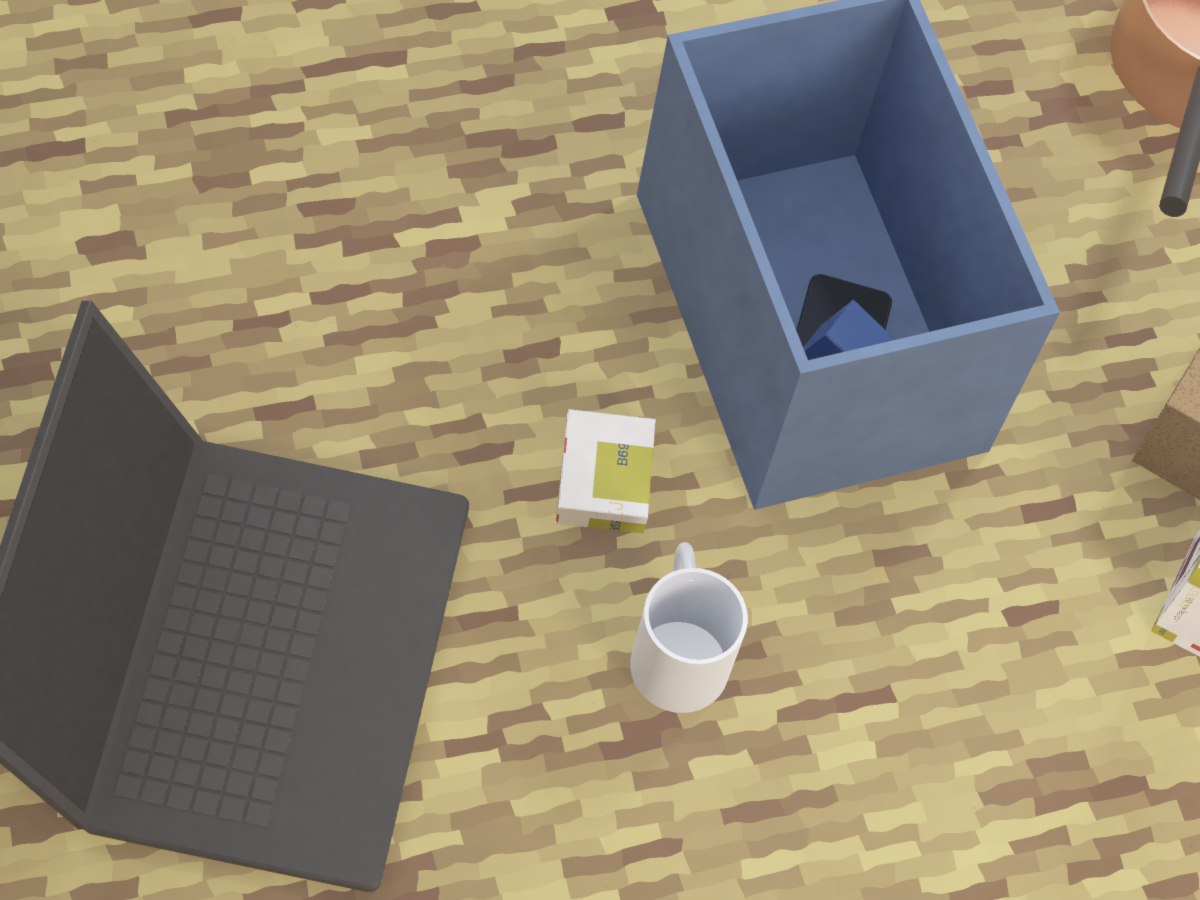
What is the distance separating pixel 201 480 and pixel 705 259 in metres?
0.420

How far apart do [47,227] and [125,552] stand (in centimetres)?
33.4

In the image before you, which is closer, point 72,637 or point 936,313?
point 72,637

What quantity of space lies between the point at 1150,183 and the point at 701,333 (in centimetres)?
43.7

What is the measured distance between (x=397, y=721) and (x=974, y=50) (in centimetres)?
80.1

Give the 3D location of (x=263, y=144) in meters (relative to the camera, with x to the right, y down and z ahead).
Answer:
(-0.277, -0.252, 2.057)

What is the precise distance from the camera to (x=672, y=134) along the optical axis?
1924mm

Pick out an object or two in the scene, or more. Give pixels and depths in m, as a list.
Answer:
- mug (688, 630): 1.889 m
- box (606, 471): 1.915 m

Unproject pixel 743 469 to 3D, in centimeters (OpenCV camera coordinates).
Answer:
(11.2, 1.5, 194.8)

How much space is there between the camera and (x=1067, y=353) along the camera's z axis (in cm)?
203.7

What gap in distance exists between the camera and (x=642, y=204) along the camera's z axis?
2057mm

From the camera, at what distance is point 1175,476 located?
77.90 inches

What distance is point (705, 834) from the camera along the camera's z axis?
5.971 feet

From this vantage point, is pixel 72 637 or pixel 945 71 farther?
pixel 945 71

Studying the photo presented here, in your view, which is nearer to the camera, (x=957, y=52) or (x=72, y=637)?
(x=72, y=637)

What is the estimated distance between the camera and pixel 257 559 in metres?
1.872

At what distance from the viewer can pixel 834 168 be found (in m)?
2.096

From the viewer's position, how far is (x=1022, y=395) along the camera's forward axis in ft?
6.612
